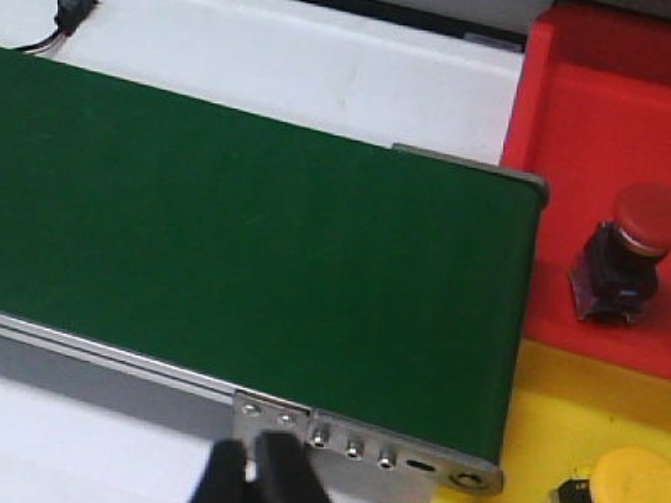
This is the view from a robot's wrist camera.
Work out which of the point at x=431, y=241 and the point at x=573, y=302 is closer to the camera.
the point at x=431, y=241
Give me the range from the camera to the point at x=0, y=87.
42.2 centimeters
Distance, the point at x=573, y=302 to the point at x=439, y=304?
11.6 centimeters
From the point at x=102, y=337, how far is the point at x=377, y=446?
12.3 centimeters
Checking: how far is the point at x=439, y=304 from my camera right now?
37.4 centimeters
